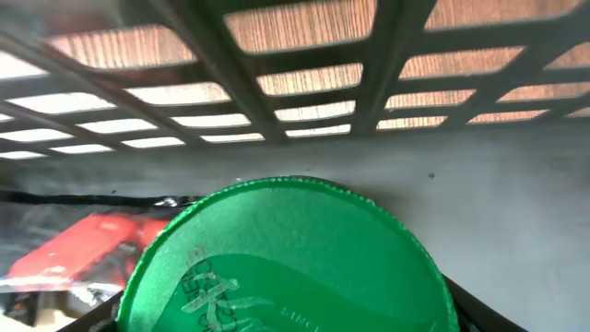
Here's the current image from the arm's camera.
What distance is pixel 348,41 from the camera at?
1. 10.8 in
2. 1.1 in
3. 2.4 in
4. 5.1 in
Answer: 3
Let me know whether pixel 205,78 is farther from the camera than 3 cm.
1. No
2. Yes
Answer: 2
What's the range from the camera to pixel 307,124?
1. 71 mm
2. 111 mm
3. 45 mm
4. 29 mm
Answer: 2
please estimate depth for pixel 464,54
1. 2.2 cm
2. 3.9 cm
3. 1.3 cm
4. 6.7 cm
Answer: 4
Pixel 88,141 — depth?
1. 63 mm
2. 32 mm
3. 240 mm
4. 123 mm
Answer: 4
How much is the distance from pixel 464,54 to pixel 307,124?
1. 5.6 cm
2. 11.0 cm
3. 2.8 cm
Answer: 1
